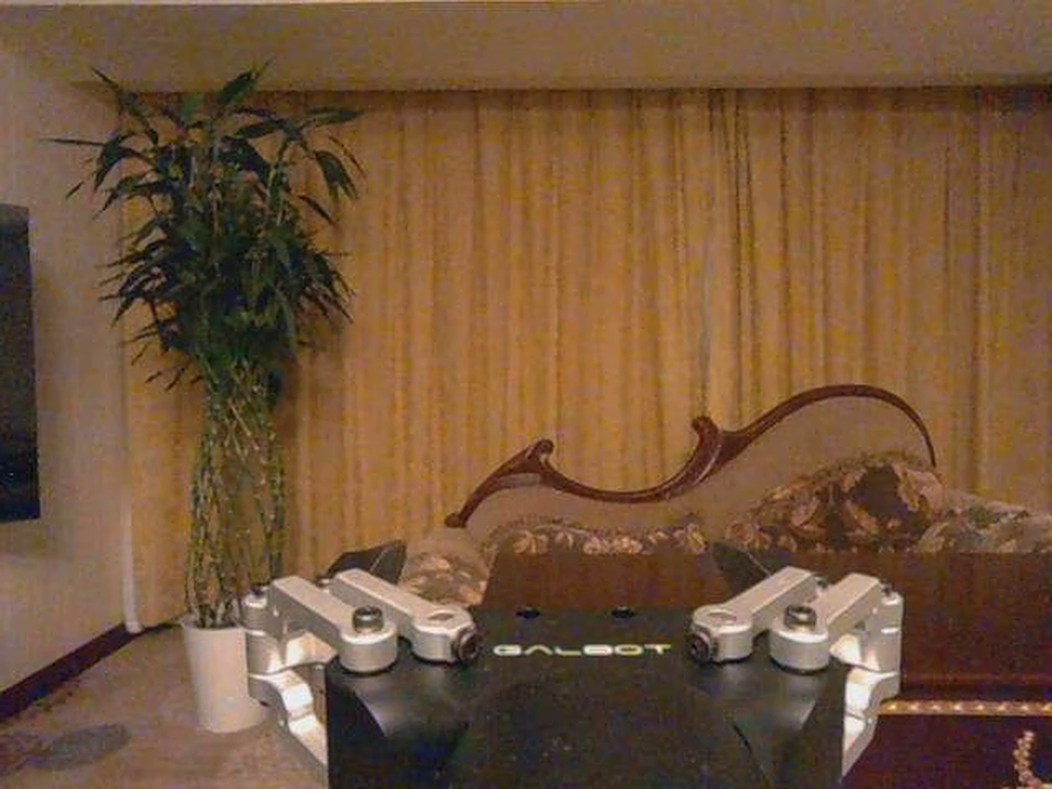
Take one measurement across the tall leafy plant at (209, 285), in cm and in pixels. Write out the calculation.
True size ~ 200.2 cm
Edge pixels: (205, 93), (217, 624)
Size in the image = sqrt((217 - 205)**2 + (624 - 93)**2) = 531 px
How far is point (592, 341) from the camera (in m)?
2.774
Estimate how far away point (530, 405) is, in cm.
278.4
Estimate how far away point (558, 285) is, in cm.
276.5
